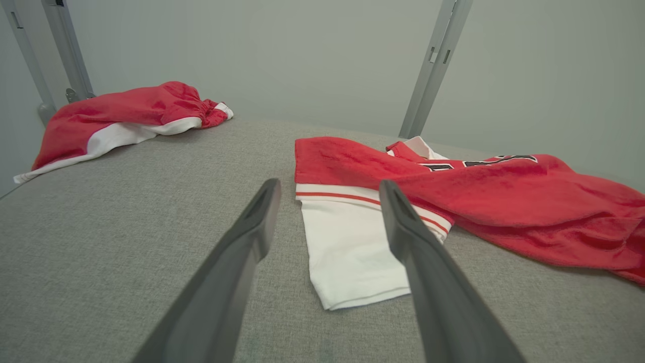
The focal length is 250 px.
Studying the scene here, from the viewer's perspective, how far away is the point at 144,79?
649 millimetres

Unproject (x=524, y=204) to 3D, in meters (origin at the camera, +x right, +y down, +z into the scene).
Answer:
(0.212, 0.034, 0.249)

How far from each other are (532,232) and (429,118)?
1.705ft

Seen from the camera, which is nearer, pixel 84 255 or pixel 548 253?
pixel 84 255

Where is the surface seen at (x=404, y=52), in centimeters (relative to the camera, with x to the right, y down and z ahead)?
(20.8, -30.0, 60.9)

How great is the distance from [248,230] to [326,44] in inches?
24.42

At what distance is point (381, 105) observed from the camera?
0.68 metres

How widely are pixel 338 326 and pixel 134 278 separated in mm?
150

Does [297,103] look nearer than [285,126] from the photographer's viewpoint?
No

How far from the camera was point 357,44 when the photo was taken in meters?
0.60

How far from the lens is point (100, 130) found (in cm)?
27.8

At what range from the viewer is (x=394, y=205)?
0.09 metres

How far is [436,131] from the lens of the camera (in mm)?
722

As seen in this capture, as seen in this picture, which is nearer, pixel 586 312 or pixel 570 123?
pixel 586 312

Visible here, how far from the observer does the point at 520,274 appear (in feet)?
0.71

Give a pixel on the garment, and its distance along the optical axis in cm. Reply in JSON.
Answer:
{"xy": [504, 201], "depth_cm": 25.3}

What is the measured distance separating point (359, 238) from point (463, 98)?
0.63 meters

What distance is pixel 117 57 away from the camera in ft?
2.02
